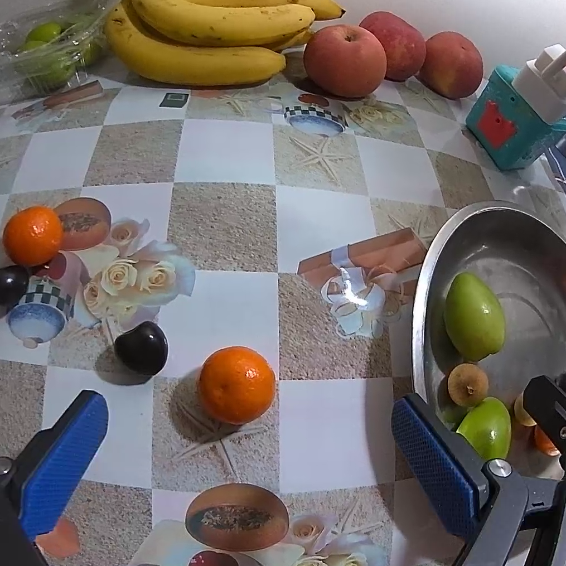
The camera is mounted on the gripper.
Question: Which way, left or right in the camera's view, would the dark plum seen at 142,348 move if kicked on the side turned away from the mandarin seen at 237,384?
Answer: right

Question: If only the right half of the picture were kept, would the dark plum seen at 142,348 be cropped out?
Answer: yes

